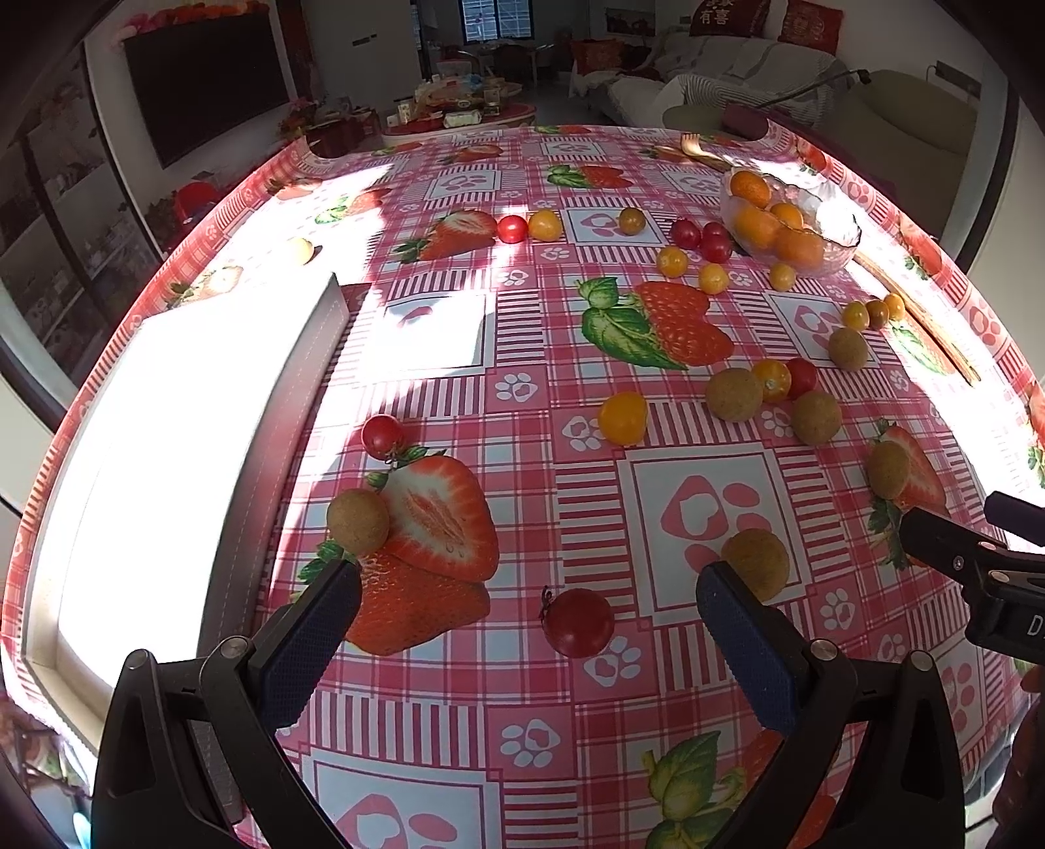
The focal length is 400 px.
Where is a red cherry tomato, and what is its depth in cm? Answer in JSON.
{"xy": [578, 617], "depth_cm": 12.0}
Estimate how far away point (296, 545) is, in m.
0.149
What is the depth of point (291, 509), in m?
0.159
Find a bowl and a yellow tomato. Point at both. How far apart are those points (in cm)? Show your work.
Bowl: pixel (818, 249), depth ≈ 19.6 cm
Yellow tomato: pixel (622, 414), depth ≈ 15.6 cm
Offset across the image ≈ 20.0 cm
Depth offset = 19.6 − 15.6 = 4.0 cm
Straight-line distance = √(offset across the image² + depth offset²) = √(20.0² + 4.0²) = 20.4 cm
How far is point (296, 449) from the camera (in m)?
0.176
